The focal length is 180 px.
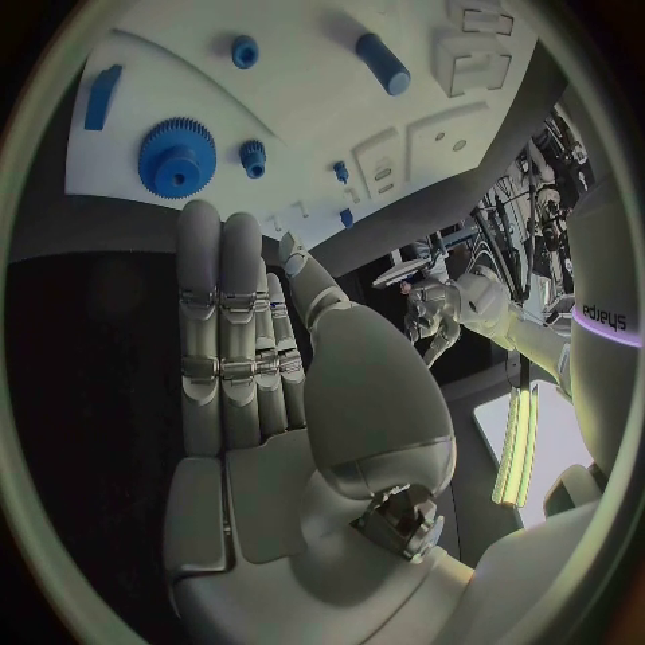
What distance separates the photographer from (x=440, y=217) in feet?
1.424

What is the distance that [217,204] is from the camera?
0.160 meters

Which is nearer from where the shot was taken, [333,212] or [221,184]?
[221,184]

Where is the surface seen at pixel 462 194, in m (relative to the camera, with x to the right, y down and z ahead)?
(0.360, -0.257, 0.320)

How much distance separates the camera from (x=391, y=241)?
0.532m

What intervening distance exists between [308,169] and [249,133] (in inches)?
3.10

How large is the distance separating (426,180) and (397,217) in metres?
0.127

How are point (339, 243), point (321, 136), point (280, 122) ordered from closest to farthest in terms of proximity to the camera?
1. point (280, 122)
2. point (321, 136)
3. point (339, 243)

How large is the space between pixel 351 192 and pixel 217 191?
179 mm

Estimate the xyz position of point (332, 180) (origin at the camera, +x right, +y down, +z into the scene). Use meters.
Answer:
(0.018, -0.143, 0.200)

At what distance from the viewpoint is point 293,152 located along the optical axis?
14.1cm

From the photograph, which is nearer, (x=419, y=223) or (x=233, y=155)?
(x=233, y=155)

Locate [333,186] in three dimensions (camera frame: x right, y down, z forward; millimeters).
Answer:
(21, -144, 211)

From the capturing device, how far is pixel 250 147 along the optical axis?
0.368 ft

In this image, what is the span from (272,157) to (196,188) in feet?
0.233

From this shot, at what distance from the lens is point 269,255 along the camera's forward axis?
345 millimetres

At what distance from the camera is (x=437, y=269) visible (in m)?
1.429

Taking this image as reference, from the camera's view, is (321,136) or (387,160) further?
(387,160)

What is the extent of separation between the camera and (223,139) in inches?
3.93

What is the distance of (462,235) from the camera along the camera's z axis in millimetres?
1075

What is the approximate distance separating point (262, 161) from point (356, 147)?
0.105 meters

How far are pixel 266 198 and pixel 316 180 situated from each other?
0.200 feet

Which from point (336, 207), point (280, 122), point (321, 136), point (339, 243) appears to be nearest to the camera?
point (280, 122)
